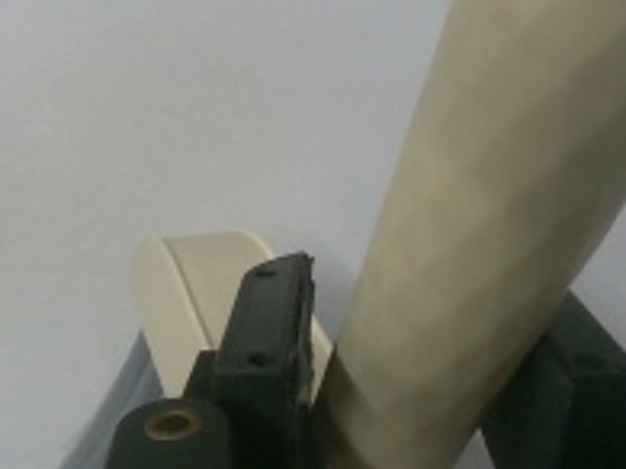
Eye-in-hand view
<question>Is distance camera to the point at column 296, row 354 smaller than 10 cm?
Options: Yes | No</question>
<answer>Yes</answer>
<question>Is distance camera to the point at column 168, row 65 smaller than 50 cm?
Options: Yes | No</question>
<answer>Yes</answer>
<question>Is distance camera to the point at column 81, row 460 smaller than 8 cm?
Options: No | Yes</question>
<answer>No</answer>
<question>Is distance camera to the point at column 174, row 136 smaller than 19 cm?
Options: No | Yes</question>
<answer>No</answer>
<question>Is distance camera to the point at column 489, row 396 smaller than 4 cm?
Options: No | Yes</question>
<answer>No</answer>
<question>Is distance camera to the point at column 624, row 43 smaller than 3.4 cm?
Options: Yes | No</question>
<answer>No</answer>
